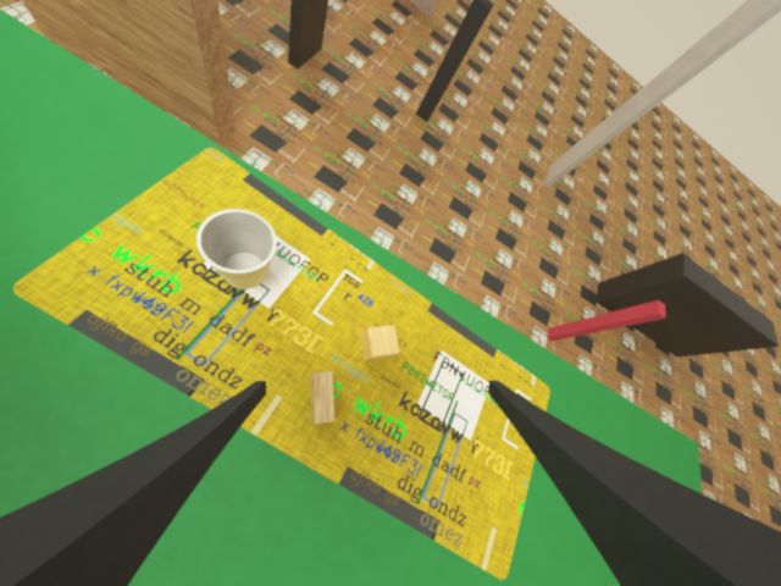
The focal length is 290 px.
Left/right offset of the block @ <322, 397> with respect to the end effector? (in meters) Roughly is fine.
left by 0.06
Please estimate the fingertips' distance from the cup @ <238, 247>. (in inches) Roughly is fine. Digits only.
11
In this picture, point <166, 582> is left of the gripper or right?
left
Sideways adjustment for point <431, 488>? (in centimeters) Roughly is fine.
right by 6
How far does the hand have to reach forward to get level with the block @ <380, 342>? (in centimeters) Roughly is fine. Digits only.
20
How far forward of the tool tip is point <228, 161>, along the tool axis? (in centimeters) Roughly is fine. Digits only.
28
